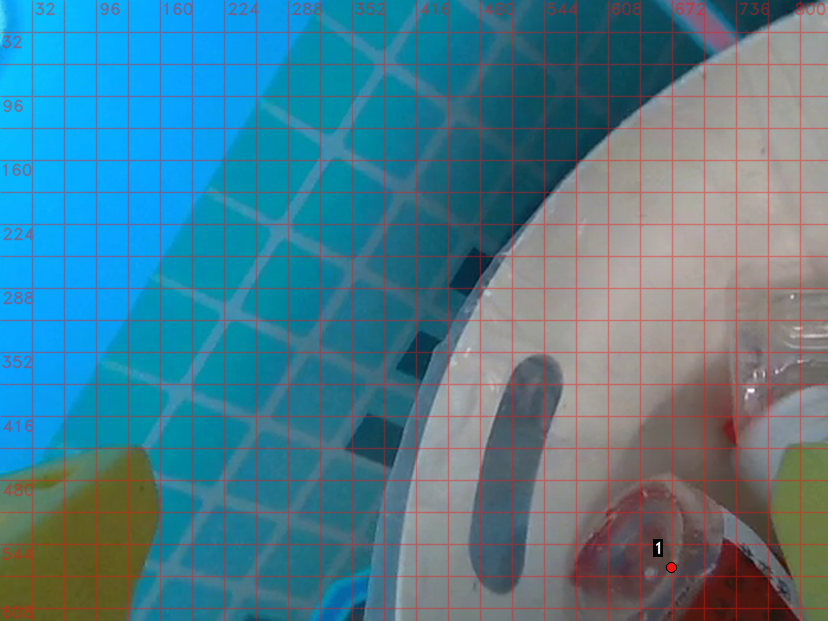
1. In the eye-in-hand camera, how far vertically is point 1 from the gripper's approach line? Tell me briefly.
Shift 0.119m down to line up.
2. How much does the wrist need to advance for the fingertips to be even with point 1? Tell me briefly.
Looks like 0.076m.
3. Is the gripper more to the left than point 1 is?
yep
